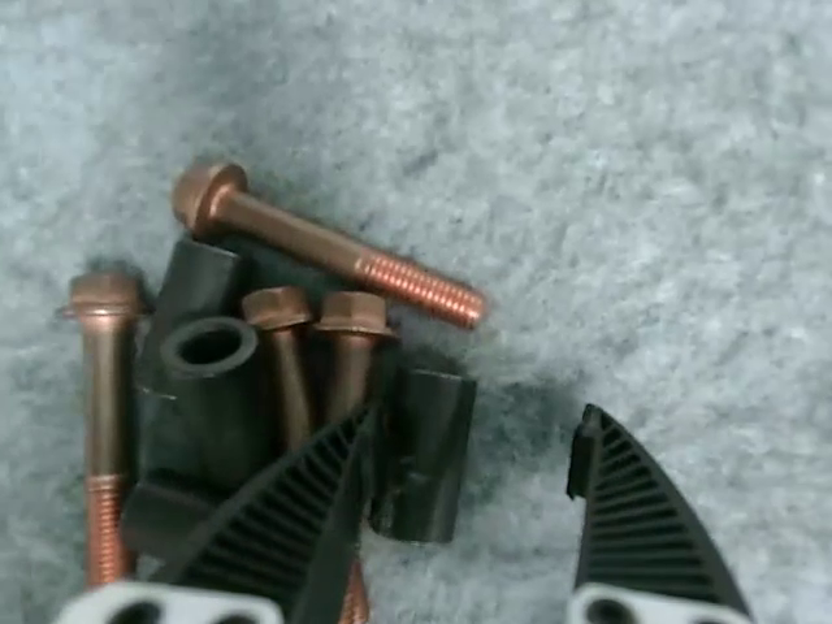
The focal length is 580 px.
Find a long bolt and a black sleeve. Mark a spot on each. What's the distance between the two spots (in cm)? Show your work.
Long bolt: pixel (324, 254), depth ≈ 12.8 cm
Black sleeve: pixel (430, 455), depth ≈ 12.0 cm
Difference across the image ≈ 4.8 cm
Depth difference = 12.8 - 12.0 = 0.8 cm
Straight-line distance = sqrt(difference across the image^2 + depth difference^2) = sqrt(4.8^2 + 0.8^2) = 4.9 cm
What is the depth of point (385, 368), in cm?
13.1
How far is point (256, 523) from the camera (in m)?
0.090
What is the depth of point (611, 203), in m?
0.133
